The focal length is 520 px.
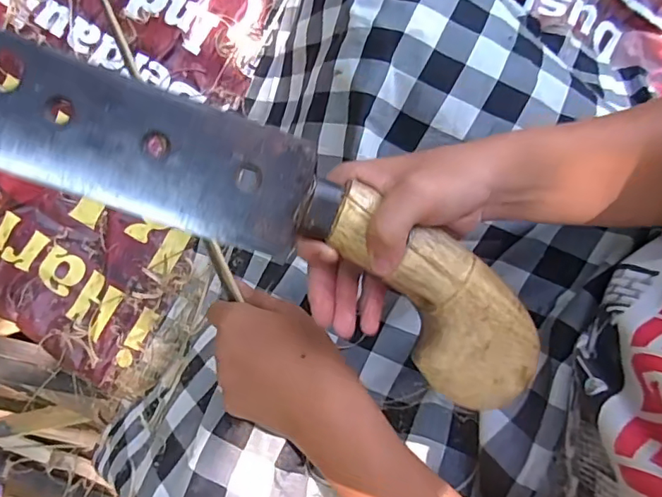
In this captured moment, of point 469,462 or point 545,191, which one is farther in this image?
point 469,462

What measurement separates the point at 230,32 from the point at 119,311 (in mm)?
378

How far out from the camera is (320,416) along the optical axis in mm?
328

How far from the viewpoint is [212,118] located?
0.273 meters

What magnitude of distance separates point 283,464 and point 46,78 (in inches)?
12.58

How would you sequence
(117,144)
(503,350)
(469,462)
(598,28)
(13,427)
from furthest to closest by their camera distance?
(13,427) → (598,28) → (469,462) → (503,350) → (117,144)

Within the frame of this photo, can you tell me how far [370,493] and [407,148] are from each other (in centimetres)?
27.9

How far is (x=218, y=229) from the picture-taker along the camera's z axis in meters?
0.284

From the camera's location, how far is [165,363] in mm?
594

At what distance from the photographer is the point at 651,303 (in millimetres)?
353

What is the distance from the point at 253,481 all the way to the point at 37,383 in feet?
2.043

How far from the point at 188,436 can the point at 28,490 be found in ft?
2.638

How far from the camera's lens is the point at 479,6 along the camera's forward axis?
45.6 cm

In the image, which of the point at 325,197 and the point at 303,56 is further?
the point at 303,56

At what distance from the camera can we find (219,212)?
0.925 ft

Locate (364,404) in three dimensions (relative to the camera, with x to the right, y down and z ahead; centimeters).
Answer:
(1.9, 9.6, 33.3)

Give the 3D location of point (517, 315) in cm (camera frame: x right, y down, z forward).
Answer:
(10.5, 3.7, 31.1)

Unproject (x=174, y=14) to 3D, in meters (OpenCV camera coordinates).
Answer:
(-0.205, -0.307, 0.641)

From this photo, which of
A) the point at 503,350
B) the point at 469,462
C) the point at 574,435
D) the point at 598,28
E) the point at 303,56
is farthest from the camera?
the point at 598,28

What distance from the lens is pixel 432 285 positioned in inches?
11.71

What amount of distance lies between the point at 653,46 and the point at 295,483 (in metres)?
0.632

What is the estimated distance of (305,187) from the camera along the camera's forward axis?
11.27 inches

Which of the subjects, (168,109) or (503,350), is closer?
(168,109)
